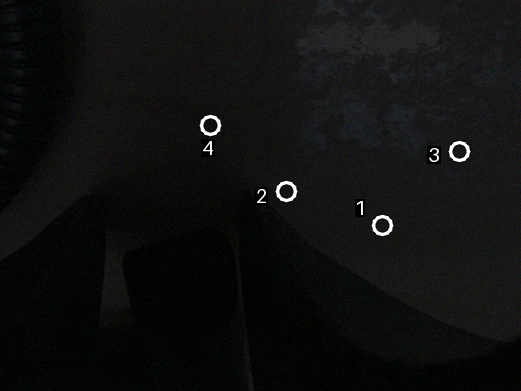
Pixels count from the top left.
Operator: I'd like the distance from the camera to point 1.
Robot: About 15.9 centimetres.
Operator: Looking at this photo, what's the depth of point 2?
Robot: About 15.1 centimetres.
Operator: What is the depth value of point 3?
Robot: About 15.0 centimetres.
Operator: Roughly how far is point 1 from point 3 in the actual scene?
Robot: About 2.5 centimetres.
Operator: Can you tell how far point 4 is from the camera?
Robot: About 13.9 centimetres.
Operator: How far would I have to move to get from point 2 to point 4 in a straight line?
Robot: About 2.5 centimetres.
